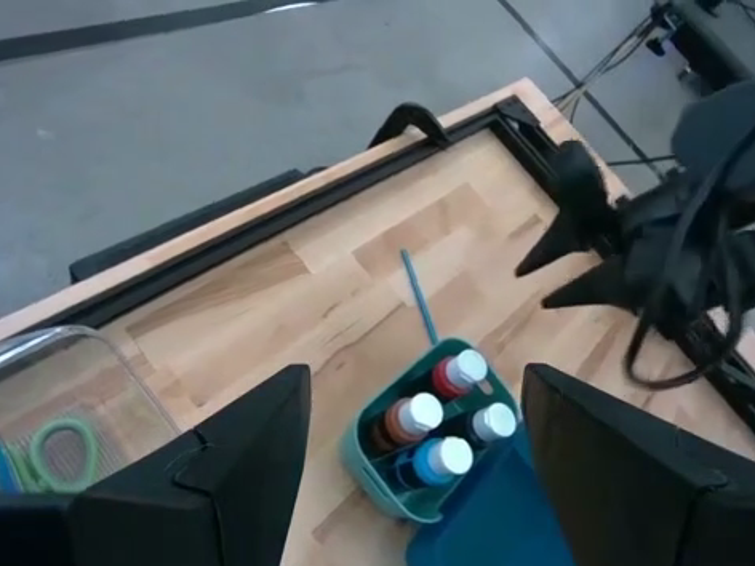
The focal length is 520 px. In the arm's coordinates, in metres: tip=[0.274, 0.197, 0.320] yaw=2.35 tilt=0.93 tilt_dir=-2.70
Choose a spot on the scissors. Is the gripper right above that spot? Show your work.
Scissors: pixel (24, 474)
Where the gripper would land: (203, 525)
Error right in the image: about -0.120 m
Error up in the image: about 0.025 m
Image right, in the arm's axes = (cos(yaw), sin(yaw)) = (cos(2.35), sin(2.35)) = (-0.703, 0.711)
Image up, in the arm's axes = (-sin(yaw), cos(yaw)) = (-0.711, -0.703)
Move = error right * image right + error up * image up = -0.120 * (-0.703, 0.711) + 0.025 * (-0.711, -0.703) = (0.067, -0.103) m
Target = tip + move = (0.274, 0.197) + (0.067, -0.103) = (0.341, 0.094) m
Length of the move = sqrt(0.067^2 + (-0.103)^2) = 0.123 m
Lined up (within 0.02 m)? 0.123 >= 0.02, so no
